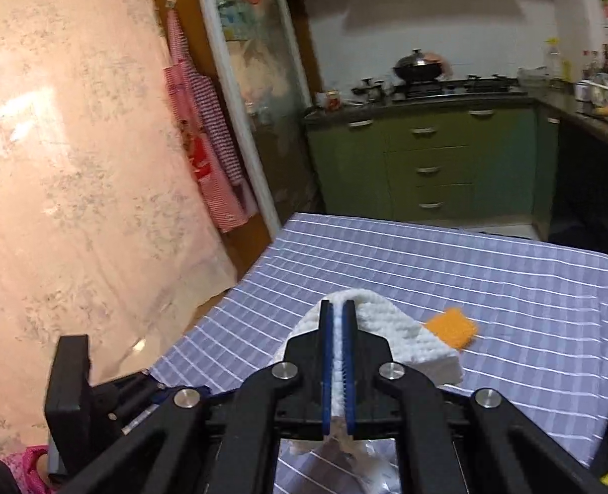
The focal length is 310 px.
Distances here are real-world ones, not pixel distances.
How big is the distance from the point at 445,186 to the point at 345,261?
4.114 feet

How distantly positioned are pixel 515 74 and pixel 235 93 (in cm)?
174.6

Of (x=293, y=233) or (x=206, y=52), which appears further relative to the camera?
(x=206, y=52)

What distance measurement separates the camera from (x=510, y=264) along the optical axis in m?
0.41

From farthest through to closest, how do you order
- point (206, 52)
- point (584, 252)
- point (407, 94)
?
point (407, 94) > point (206, 52) > point (584, 252)

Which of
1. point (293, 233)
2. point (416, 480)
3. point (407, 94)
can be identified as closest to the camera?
point (416, 480)

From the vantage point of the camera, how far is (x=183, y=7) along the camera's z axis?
95.5 centimetres

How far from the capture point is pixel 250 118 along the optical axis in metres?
1.21

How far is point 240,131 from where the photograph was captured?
113.8 centimetres

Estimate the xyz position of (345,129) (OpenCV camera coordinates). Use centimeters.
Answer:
(21.3, -63.2, 156.4)

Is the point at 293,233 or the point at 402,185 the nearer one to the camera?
the point at 293,233

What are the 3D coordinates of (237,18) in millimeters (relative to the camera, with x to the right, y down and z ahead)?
(-320, -989, 1066)

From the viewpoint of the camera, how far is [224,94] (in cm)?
108.8

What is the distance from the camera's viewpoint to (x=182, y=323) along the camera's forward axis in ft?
4.02

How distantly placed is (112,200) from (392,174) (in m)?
1.37

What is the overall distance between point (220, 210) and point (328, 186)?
28.17 inches

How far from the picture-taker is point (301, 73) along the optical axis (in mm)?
1675

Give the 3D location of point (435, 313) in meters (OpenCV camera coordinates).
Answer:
(0.181, 0.094, 0.397)

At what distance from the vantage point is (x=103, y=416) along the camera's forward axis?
0.20 m

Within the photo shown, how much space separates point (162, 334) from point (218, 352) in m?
0.80

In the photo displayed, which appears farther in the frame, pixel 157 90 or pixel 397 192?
pixel 397 192

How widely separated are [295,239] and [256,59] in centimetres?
104.1

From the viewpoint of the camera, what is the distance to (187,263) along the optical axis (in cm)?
127.6
